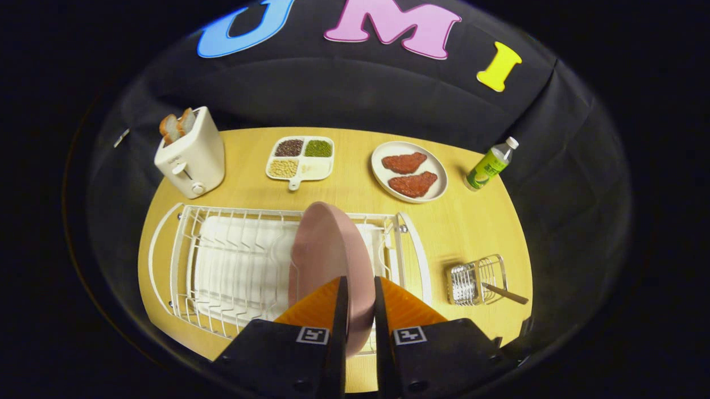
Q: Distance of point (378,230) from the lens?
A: 0.342 m.
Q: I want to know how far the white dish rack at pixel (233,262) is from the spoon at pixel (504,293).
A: 0.466 m.
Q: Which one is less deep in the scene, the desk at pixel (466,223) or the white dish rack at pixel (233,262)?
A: The white dish rack.
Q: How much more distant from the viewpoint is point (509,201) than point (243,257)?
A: 0.191 m.
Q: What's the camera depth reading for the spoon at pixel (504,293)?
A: 0.183 m.
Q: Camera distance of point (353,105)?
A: 0.493 m.
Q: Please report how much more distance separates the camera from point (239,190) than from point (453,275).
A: 0.064 m.
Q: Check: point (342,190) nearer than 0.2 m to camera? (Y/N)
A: N.
